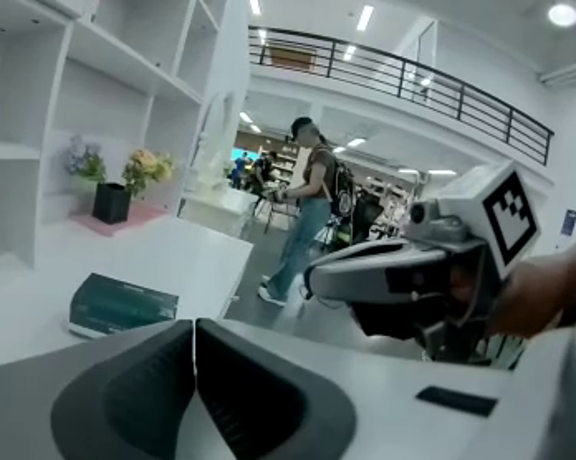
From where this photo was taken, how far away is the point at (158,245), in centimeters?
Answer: 69.1 cm.
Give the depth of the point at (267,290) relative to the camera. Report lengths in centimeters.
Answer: 230.0 cm.
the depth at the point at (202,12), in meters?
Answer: 0.668 m.
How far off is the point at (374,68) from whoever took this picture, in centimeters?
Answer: 435.0 cm.
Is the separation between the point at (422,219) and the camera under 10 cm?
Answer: No.
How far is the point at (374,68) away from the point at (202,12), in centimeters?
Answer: 473.1 cm.
